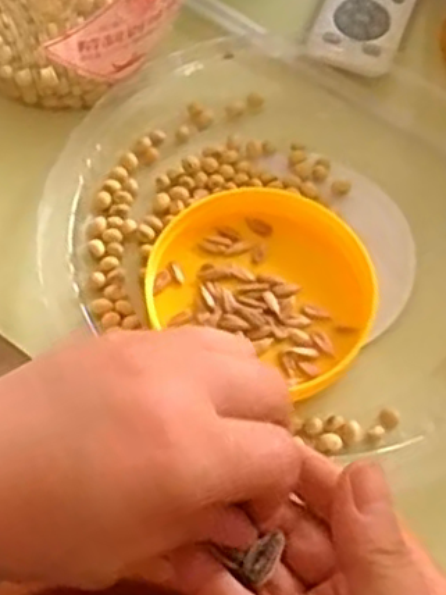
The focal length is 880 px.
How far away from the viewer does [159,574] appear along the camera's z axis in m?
0.573

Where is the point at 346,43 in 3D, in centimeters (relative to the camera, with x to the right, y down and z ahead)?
(6.5, -13.5, 46.9)

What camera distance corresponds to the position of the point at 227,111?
0.453 m

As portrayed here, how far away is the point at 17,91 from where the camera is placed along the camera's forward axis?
0.442 m

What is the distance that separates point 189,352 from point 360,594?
87 mm

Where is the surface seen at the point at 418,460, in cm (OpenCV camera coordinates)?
(7.8, 6.5, 36.2)

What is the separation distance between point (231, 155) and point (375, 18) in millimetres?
120

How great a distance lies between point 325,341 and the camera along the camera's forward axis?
386 mm

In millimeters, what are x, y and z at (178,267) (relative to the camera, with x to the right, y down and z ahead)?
(-21, -14, 397)

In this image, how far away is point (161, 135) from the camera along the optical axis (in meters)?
0.442

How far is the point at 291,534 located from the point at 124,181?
19.3cm

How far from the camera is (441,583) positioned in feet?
0.920

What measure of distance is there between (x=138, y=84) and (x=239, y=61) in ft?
0.184

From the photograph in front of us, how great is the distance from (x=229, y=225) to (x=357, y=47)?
5.26 inches

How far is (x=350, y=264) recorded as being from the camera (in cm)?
39.4

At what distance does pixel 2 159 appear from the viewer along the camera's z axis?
43.4 centimetres

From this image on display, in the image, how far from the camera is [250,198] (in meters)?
0.405

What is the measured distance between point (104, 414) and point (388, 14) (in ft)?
1.040
